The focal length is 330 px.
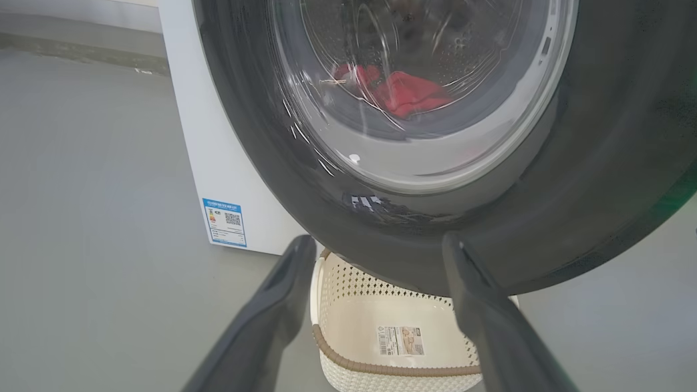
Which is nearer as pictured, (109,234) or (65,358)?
(65,358)

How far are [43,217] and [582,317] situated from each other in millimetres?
1064

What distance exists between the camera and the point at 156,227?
0.640 metres

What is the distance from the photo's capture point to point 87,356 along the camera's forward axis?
0.453 metres

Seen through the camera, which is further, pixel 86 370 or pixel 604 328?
pixel 604 328

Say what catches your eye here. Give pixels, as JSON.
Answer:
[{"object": "clothes", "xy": [406, 93]}, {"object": "basket", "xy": [391, 365]}]

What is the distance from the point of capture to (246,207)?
0.569m

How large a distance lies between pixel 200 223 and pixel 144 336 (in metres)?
0.234

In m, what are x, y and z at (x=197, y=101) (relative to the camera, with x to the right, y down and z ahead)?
(-0.202, -0.126, 0.465)

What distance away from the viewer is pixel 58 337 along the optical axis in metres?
0.467

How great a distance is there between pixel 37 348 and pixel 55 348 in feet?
0.076

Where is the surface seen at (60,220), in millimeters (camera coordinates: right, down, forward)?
(-521, 44, 622)

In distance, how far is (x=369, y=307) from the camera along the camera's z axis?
1.876 ft

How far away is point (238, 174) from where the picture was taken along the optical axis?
530 millimetres

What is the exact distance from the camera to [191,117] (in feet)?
1.579

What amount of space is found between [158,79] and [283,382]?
3.405ft

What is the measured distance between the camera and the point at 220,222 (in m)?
0.596
